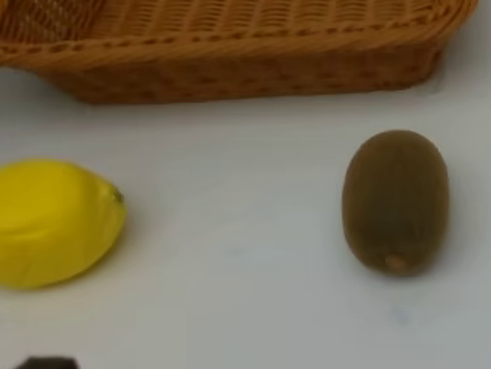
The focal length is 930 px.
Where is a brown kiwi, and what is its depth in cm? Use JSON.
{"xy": [393, 201], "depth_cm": 44.4}
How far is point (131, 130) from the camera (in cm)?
56.6
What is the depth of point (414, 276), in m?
0.460
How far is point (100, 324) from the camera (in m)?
0.471
